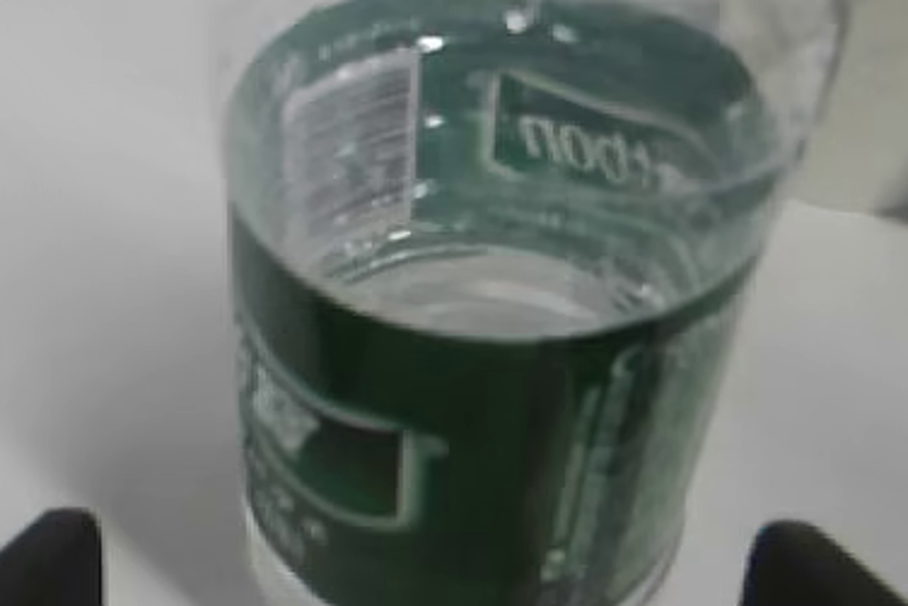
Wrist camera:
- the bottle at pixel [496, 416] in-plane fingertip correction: 0.6 centimetres right, 2.0 centimetres up.
